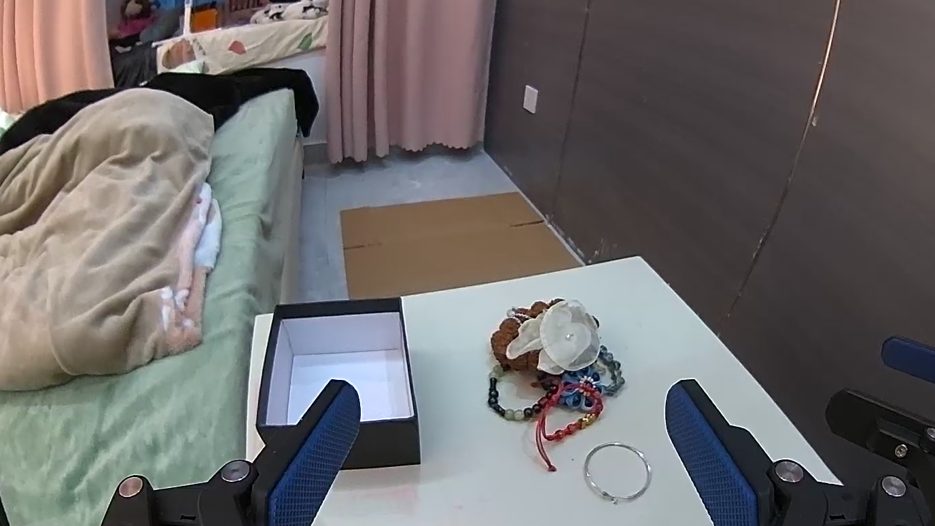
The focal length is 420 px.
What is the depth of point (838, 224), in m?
0.516
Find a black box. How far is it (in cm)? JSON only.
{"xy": [323, 342], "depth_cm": 32.1}
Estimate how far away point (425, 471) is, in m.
0.262
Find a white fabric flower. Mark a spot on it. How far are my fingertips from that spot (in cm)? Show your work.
Where the fingertips would meet: pixel (509, 376), depth ~ 13.1 cm
White fabric flower: pixel (565, 333), depth ~ 32.1 cm
Forward = object depth - fingertip depth = 32.1 - 13.1 = 19.0 cm
Right of the fingertips ~ 4.3 cm
Down from the fingertips ~ 1.7 cm
Total distance = sqrt(forward**2 + right**2 + down**2) = sqrt(19.0**2 + 4.3**2 + 1.7**2) = 19.6 cm
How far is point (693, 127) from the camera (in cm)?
78.6
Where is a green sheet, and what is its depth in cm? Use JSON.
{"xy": [168, 422], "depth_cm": 24.1}
